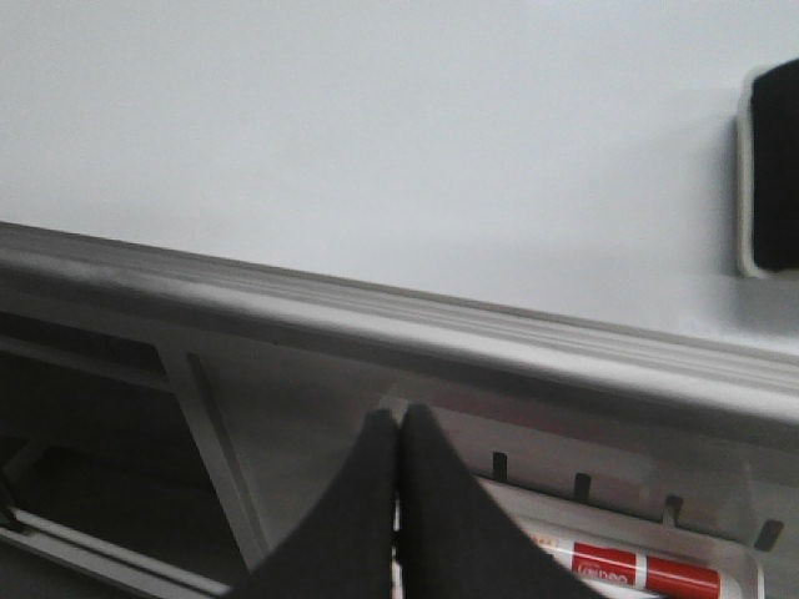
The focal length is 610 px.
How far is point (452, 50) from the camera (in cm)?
21.9
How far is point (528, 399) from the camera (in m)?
0.20
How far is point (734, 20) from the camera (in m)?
0.19
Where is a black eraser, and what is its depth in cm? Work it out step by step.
Location: (773, 169)
Endpoints: (766, 70), (766, 275)
Size in pixels = 275 - 70 = 205 px
True size: about 5.5 cm
Distance = focal length * true size / size in pixels = 610 * 5.5 / 205 = 16.4 cm
